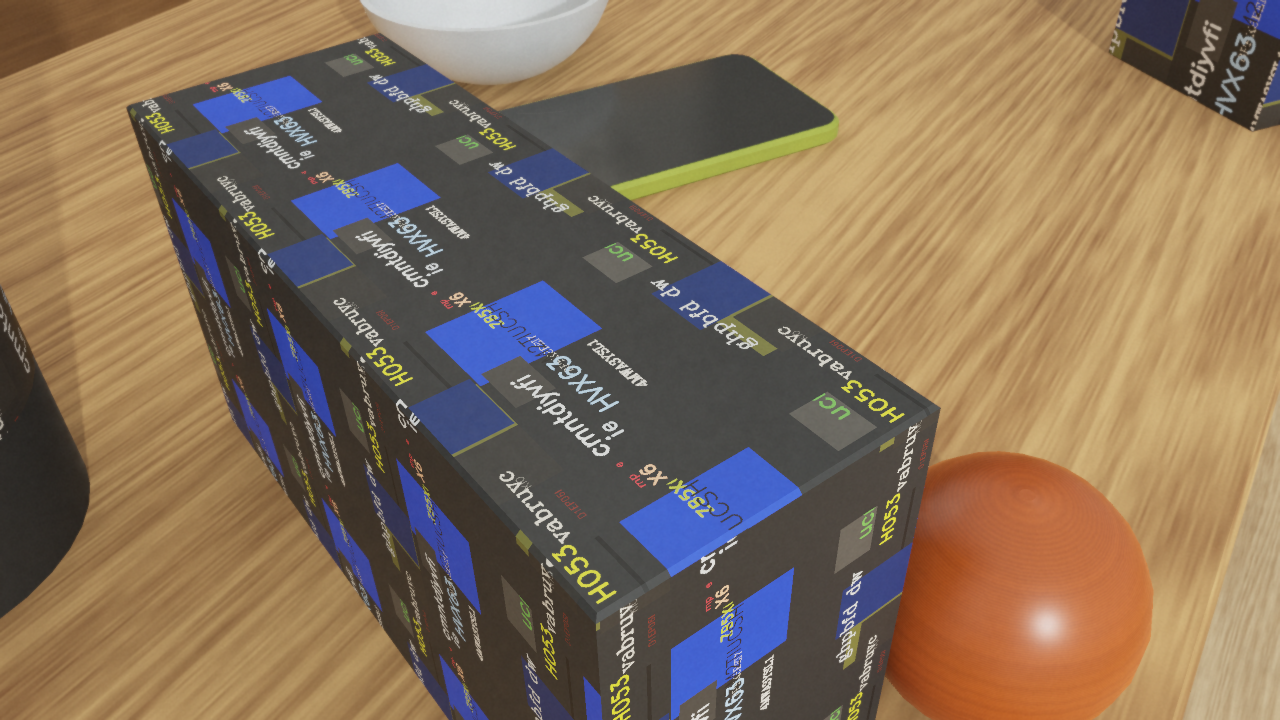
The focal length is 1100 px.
[INFO] the spot at pixel (x=1105, y=659) depth from viewpoint: 196 mm
[INFO] the bowl at (x=487, y=46) ↔ the spot at pixel (x=1258, y=180) distance: 292 mm
[INFO] the ball at (x=1018, y=595) ↔ the box at (x=535, y=405) distance: 94 mm
